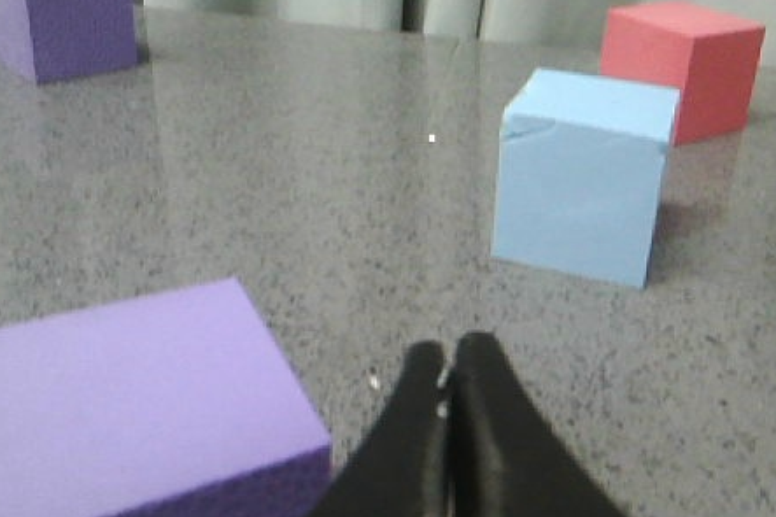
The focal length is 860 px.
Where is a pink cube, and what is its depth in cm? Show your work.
Location: (699, 51)
Edge pixels: (601, 56), (752, 87)
Apparent span = √((752 - 601)² + (87 - 56)²) = 154 px
Physical span ≈ 8.4 cm
Depth = focal length × physical span / apparent span = 860 × 8.4 / 154 = 46.9 cm
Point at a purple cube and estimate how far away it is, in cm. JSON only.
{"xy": [132, 446], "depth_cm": 14.9}
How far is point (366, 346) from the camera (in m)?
0.28
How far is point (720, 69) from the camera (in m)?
0.46
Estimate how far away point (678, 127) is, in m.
0.46
